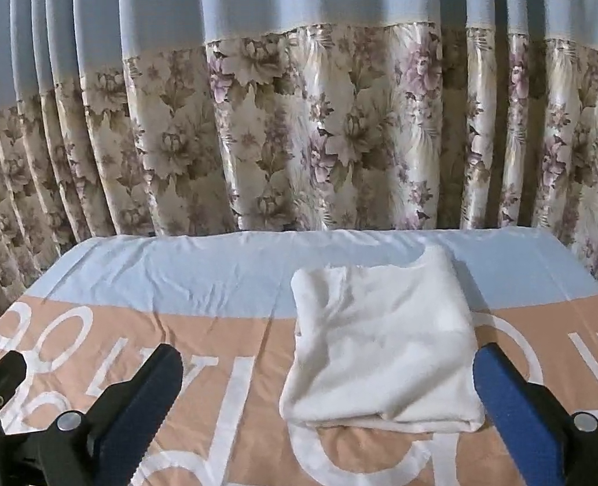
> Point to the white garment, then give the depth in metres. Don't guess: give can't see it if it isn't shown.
<384, 357>, 0.320 meters
